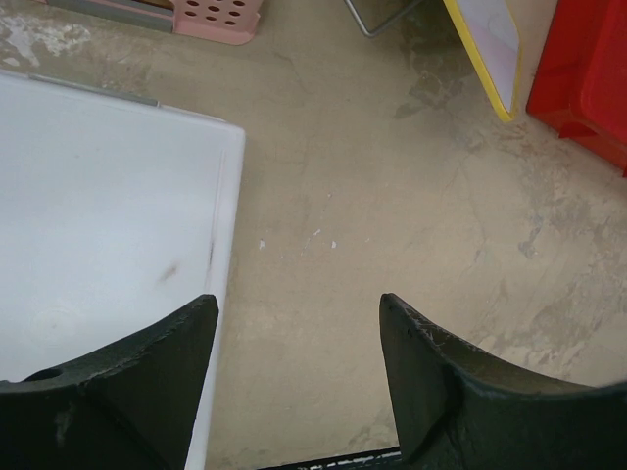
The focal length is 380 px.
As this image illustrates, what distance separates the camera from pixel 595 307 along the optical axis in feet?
1.81

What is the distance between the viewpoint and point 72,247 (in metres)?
0.21

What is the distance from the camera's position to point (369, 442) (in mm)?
426

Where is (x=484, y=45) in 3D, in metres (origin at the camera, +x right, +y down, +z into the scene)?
(0.110, -0.128, 0.250)

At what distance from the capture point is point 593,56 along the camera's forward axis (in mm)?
366

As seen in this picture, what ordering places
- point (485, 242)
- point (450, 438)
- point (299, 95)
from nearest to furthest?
point (450, 438) < point (299, 95) < point (485, 242)

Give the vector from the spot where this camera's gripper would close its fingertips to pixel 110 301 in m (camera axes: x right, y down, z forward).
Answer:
(-0.115, 0.012, 0.076)

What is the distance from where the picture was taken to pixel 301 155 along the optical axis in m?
0.35

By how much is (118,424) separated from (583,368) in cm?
67.5

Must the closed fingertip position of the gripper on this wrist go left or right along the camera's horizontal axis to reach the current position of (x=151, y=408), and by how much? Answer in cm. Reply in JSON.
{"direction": "left", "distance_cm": 3.0}

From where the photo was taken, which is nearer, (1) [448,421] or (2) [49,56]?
(1) [448,421]

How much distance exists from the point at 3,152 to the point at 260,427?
30.7 centimetres

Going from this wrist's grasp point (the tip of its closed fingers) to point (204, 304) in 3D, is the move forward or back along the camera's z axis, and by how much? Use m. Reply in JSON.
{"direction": "back", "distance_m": 0.020}

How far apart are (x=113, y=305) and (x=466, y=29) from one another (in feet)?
0.89

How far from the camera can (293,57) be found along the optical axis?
1.083 feet

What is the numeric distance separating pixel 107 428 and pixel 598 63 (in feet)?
1.57

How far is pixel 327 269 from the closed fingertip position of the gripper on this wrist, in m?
0.23

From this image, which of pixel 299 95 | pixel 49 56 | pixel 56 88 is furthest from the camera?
pixel 299 95

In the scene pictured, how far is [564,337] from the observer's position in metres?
0.54

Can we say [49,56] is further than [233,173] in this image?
Yes

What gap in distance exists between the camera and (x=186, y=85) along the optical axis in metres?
0.30

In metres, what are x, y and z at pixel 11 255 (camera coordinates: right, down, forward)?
(-0.165, 0.009, 0.202)

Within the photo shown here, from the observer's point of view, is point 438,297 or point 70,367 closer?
point 70,367

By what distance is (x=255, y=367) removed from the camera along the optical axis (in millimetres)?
358

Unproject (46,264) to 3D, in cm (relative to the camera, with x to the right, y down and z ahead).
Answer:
(-15.1, 1.5, 20.9)

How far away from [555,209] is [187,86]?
46.0 centimetres
